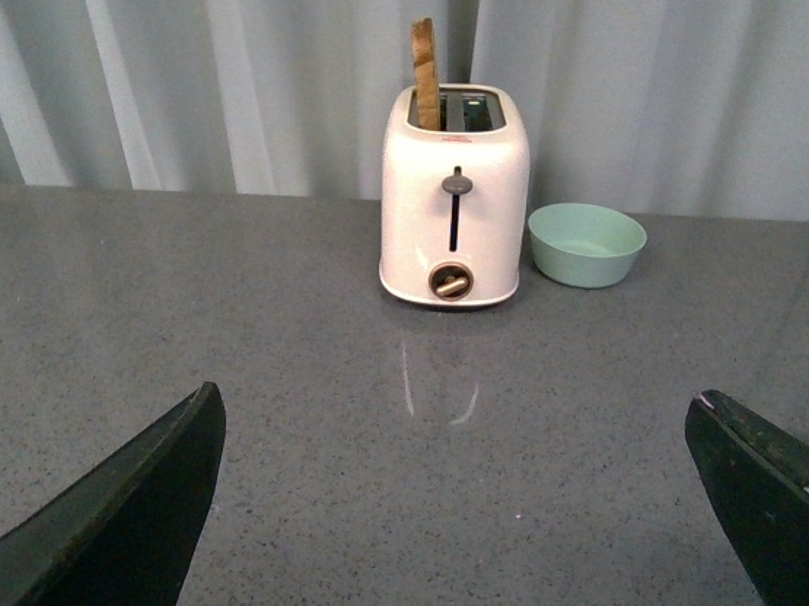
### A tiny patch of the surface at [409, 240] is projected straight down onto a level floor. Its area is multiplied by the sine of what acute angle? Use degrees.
0°

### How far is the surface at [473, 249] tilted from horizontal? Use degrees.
89°

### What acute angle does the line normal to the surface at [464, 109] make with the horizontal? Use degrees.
87°

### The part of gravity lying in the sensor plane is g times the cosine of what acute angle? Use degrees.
33°

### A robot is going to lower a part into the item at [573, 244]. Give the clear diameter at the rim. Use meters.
0.122 m

